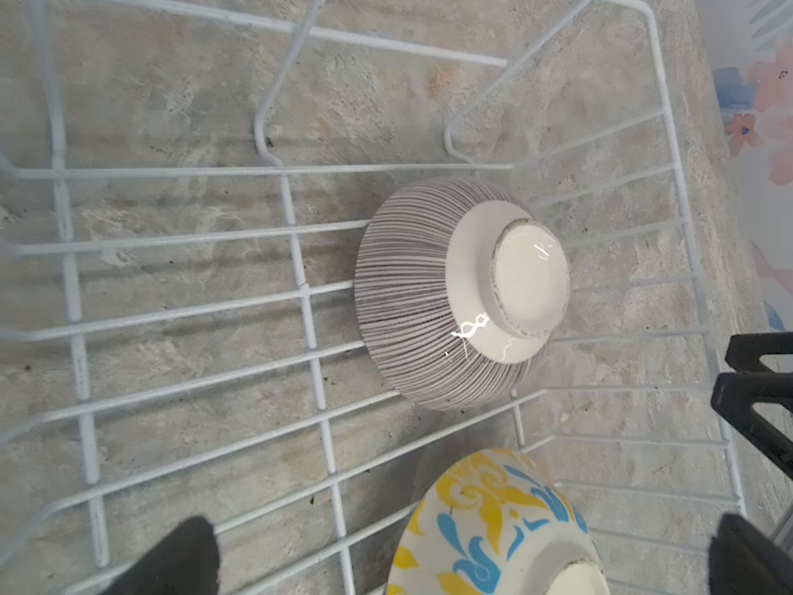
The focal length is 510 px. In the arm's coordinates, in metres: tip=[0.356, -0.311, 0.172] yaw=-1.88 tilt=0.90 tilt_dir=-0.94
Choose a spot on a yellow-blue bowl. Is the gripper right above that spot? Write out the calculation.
Yellow-blue bowl: at (481, 571)
Going straight down, the gripper lands at: (241, 451)
Gap right in the picture ≈ 0.081 m
Gap up in the picture ≈ -0.044 m
Picture right, in the arm's axes = (cos(yaw), sin(yaw)) = (cos(-1.88), sin(-1.88)) = (-0.304, -0.953)
Picture up, in the arm's axes = (-sin(yaw), cos(yaw)) = (0.953, -0.304)
Move = gap right × picture right + gap up × picture up = 0.081 × (-0.304, -0.953) + (-0.044) × (0.953, -0.304) = (-0.067, -0.064) m
Target = tip + move = (0.356, -0.311) + (-0.067, -0.064) = (0.289, -0.375) m
Length of the move = √((-0.067)² + (-0.064)²) = 0.093 m
Lined up (within 0.02 m)? 0.093 ≥ 0.02, so no
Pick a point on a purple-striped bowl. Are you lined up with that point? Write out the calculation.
Purple-striped bowl: at (441, 297)
Going straight down, the gripper lands at: (241, 451)
Gap right in the picture ≈ 0.058 m
Gap up in the picture ≈ 0.058 m
Picture right, in the arm's axes = (cos(yaw), sin(yaw)) = (cos(-1.88), sin(-1.88)) = (-0.304, -0.953)
Picture up, in the arm's axes = (-sin(yaw), cos(yaw)) = (0.953, -0.304)
Move = gap right × picture right + gap up × picture up = 0.058 × (-0.304, -0.953) + 0.058 × (0.953, -0.304) = (0.038, -0.073) m
Target = tip + move = (0.356, -0.311) + (0.038, -0.073) = (0.394, -0.384) m
Length of the move = √(0.038² + (-0.073)²) = 0.082 m
Lined up (within 0.02 m)? 0.082 ≥ 0.02, so no
